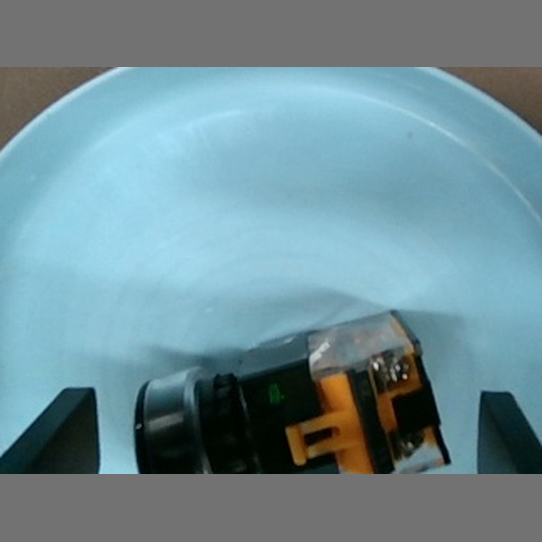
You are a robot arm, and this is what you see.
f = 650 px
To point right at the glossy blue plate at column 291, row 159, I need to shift 0 inches right and 3 inches up.
